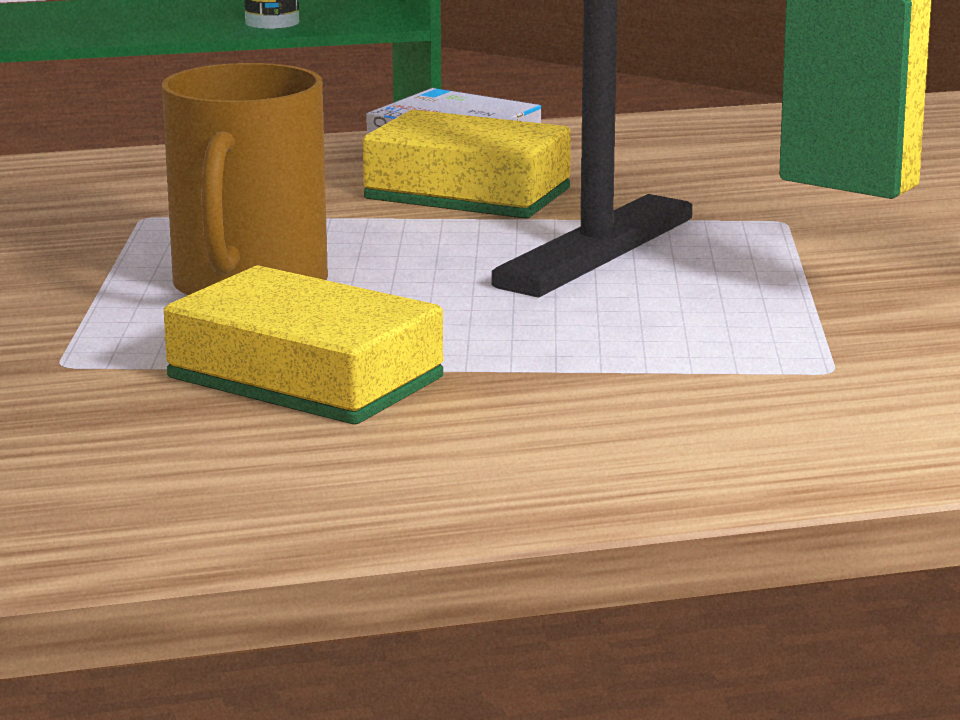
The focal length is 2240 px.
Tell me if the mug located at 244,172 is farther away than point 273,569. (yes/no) yes
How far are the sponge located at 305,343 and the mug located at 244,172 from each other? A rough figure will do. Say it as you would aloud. sixteen centimetres
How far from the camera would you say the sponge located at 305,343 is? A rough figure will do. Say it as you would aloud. ninety-nine centimetres
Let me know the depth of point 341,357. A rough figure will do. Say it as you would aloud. ninety-nine centimetres
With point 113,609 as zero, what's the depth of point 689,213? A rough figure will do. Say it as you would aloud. forty-three centimetres
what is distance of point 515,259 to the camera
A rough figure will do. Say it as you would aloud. one hundred seventeen centimetres
